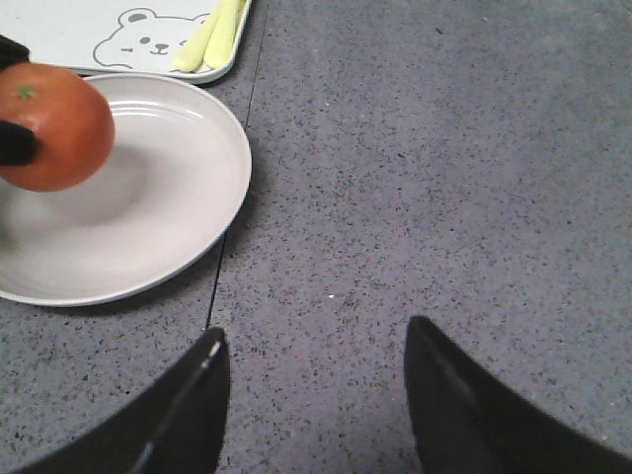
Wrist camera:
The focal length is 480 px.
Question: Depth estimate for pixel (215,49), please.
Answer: 42.3 centimeters

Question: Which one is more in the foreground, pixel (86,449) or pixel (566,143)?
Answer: Pixel (86,449)

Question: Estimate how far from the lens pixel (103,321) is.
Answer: 28.1 centimeters

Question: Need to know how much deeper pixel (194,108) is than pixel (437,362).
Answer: 27.8 centimeters

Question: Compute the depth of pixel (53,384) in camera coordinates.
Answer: 25.9 centimeters

